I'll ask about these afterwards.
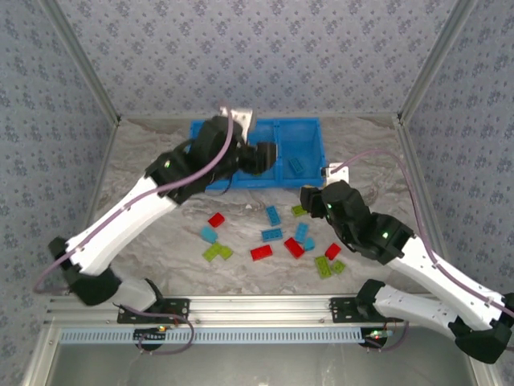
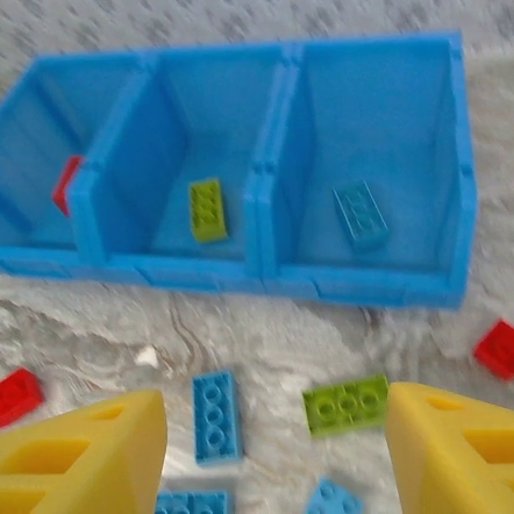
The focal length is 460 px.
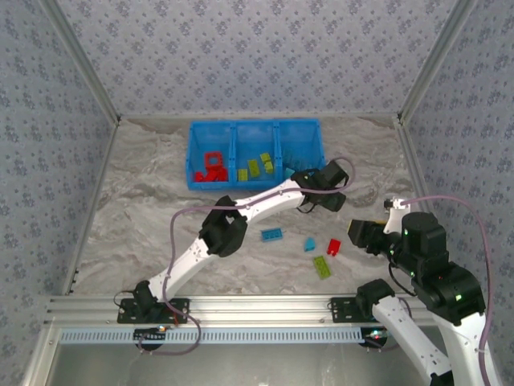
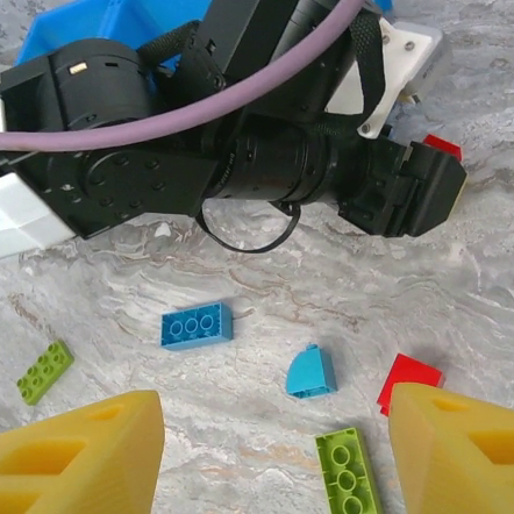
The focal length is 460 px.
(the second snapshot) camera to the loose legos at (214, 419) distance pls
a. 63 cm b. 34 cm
b
